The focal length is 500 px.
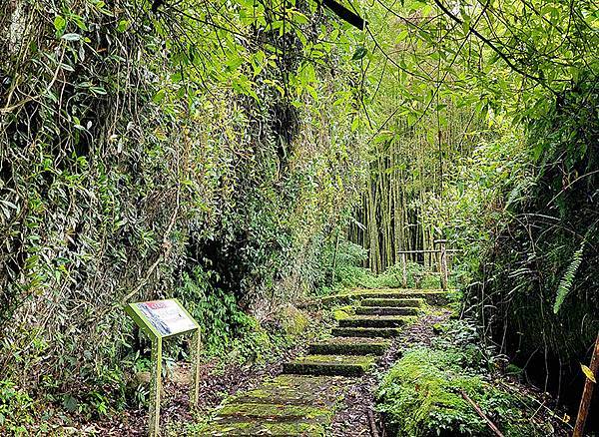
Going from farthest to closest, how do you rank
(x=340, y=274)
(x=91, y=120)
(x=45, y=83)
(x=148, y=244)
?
(x=340, y=274)
(x=148, y=244)
(x=91, y=120)
(x=45, y=83)

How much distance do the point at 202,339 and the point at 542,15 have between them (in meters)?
4.74

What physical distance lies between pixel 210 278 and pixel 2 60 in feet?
13.2

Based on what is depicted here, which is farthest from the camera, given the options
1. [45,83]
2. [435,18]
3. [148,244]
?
[148,244]

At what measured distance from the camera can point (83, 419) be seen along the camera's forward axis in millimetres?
3764

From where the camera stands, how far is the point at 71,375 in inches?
151

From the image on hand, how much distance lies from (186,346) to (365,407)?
7.06 ft

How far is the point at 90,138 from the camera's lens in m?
3.44

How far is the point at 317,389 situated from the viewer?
4.86 metres

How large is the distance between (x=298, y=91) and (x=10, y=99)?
5.00ft

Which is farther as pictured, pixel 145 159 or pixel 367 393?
pixel 367 393

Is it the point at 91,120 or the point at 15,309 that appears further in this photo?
the point at 91,120

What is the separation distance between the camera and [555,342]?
374 centimetres

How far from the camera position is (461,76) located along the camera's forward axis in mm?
2707

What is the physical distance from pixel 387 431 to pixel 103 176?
2843mm

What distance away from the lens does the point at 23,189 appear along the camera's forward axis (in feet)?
9.07

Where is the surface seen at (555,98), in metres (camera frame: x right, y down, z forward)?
(1.48, -0.70, 2.88)

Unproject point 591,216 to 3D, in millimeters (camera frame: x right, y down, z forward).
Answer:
(2023, -17, 3455)

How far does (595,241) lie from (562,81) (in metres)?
1.22

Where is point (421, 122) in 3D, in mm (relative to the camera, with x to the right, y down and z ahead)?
(605, -476, 2467)

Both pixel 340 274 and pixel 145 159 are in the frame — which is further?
pixel 340 274

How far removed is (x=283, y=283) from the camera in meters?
8.09

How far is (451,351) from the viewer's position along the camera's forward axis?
4.73 metres
